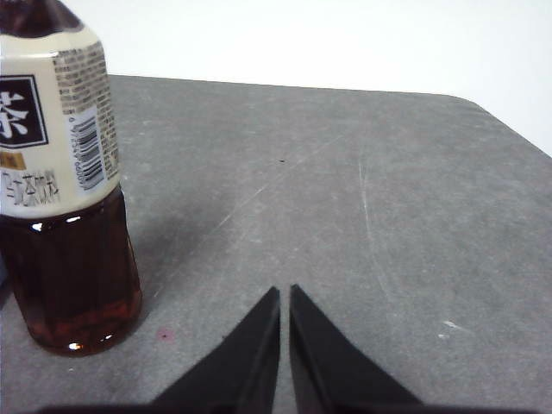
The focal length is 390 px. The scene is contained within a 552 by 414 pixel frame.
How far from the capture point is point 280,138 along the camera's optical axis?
1.655 feet

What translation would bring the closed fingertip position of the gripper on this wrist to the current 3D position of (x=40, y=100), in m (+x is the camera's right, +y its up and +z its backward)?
(-0.092, 0.069, -0.024)

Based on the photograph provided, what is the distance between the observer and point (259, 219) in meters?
0.353

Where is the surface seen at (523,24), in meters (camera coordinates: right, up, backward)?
(0.395, 0.298, -0.639)

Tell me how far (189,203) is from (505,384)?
27.8 centimetres

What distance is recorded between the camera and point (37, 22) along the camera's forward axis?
143 mm

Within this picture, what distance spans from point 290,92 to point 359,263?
0.430 m

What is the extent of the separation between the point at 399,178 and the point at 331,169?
7.7 centimetres

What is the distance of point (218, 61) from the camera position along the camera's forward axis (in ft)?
2.160

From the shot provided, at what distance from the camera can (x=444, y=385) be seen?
23.3 cm

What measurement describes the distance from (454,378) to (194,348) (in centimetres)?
15.9

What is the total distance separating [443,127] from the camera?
23.48 inches

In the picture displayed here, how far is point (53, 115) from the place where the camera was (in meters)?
0.152

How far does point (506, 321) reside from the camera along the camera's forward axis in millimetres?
279

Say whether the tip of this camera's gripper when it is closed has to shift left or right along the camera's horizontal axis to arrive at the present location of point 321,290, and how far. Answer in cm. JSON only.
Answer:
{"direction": "right", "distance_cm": 2.7}

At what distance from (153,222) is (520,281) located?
30.6 cm

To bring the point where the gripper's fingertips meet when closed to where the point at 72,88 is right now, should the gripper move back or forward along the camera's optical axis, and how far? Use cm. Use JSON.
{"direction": "forward", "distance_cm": 3.0}

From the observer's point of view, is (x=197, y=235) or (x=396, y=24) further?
(x=396, y=24)

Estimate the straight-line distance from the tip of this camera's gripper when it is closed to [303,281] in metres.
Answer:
0.172

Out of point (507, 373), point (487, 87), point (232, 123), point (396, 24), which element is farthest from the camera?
point (487, 87)

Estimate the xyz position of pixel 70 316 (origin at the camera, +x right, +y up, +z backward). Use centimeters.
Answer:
(-11.3, -5.9, -20.8)

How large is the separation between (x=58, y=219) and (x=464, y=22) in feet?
2.233

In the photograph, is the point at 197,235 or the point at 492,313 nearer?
the point at 492,313

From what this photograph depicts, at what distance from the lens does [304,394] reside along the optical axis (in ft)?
0.317

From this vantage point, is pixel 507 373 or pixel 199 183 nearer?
pixel 507 373

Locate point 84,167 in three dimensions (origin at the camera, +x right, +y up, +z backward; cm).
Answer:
(-8.7, 1.7, -17.2)

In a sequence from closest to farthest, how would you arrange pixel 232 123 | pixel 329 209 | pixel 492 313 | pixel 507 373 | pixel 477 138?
pixel 507 373 < pixel 492 313 < pixel 329 209 < pixel 232 123 < pixel 477 138
